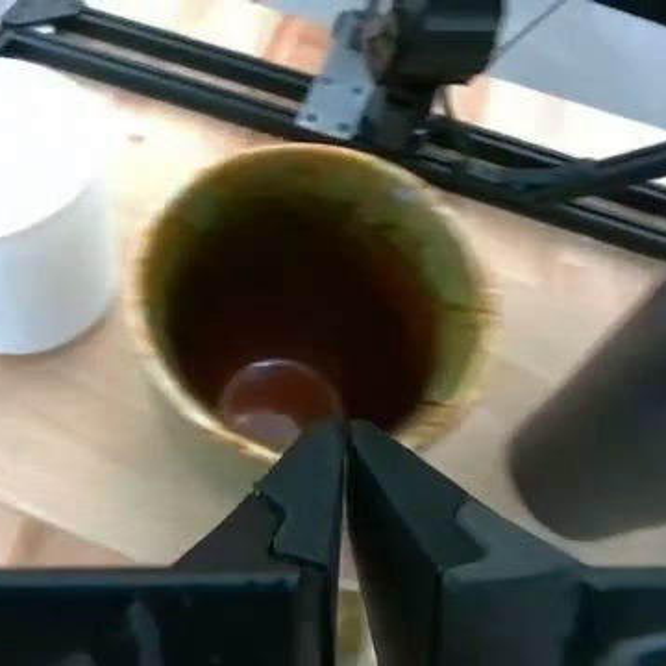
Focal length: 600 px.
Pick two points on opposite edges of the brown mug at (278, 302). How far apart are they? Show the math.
Actual size: about 9.9 cm
Edge pixels: (127, 318), (491, 281)
Size in the image = sqrt((491 - 127)^2 + (318 - 281)^2) = 366 px
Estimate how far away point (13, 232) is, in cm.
18.6
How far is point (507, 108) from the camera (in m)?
0.605
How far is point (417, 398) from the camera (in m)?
0.191
